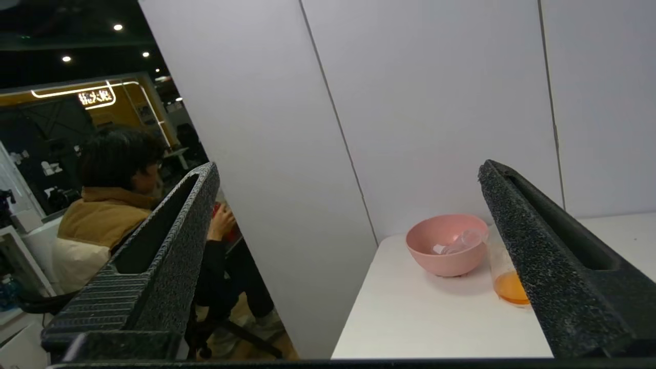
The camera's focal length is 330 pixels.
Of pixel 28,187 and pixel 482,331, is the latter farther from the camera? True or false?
false
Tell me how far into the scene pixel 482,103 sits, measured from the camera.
24.4 in
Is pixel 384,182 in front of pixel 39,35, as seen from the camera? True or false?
true
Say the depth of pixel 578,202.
25.1 in
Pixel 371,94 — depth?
26.8 in
